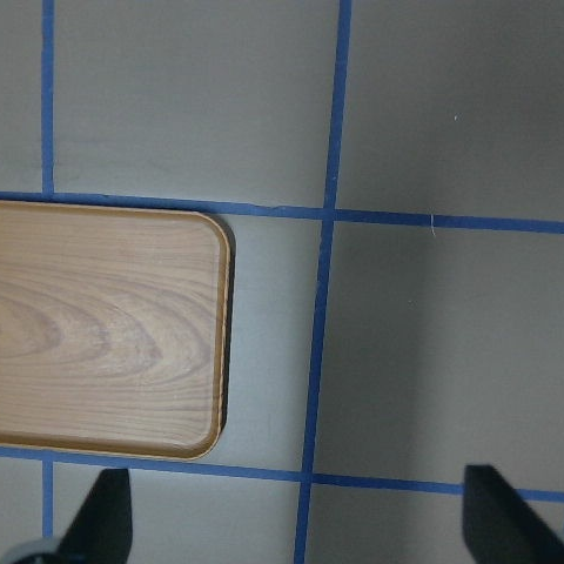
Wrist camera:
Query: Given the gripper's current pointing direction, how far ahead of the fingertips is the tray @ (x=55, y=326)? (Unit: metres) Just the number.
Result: 0.330
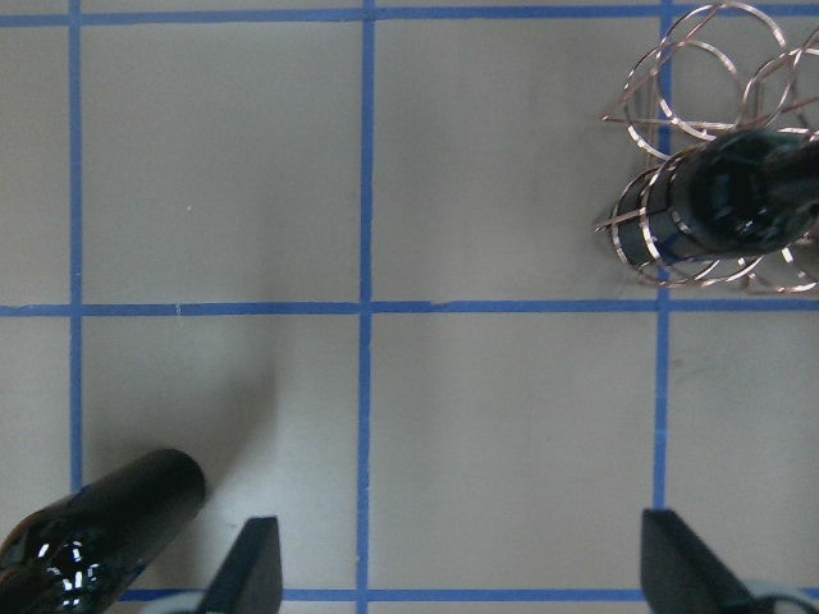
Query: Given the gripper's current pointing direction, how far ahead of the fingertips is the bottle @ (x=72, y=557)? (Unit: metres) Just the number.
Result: 0.161
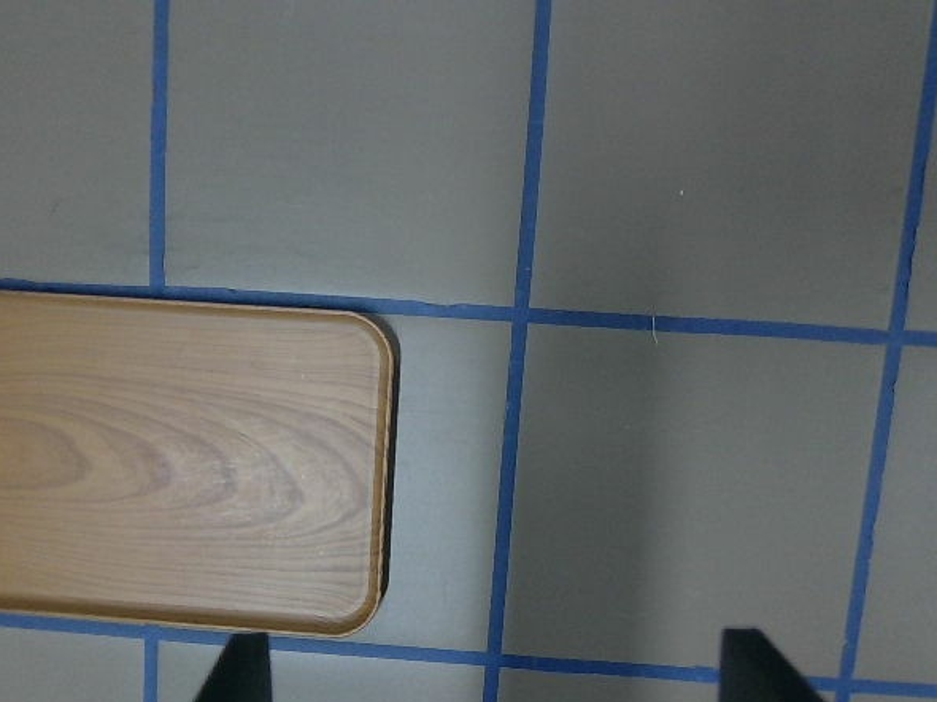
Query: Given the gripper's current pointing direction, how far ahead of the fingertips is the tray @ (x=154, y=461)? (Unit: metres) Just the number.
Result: 0.344
